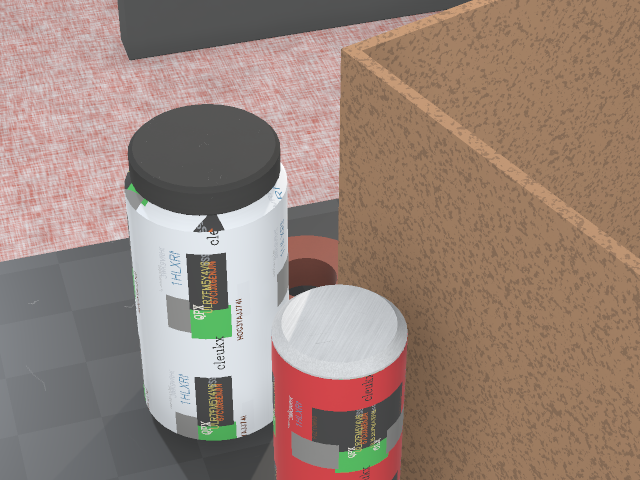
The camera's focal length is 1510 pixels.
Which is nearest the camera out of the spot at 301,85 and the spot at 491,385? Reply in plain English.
The spot at 491,385 is nearer.
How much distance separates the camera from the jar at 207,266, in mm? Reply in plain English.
Roughly 644 mm.
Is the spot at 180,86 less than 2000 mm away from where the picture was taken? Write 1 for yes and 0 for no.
0
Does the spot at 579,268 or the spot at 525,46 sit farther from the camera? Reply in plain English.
It's the spot at 525,46.
